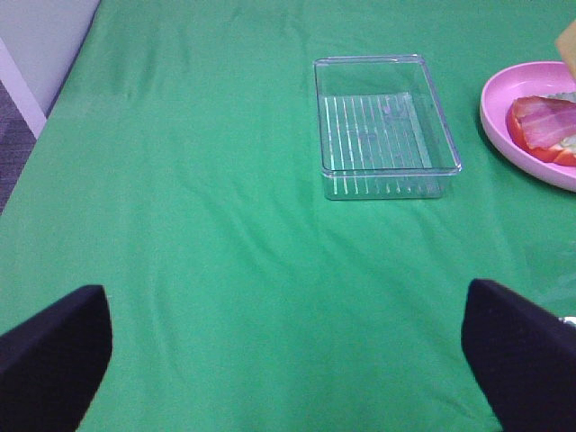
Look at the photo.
1. Say whether the tray @ column 382, row 126 is less than 600 mm from the pincer tips. Answer yes or no.
Yes.
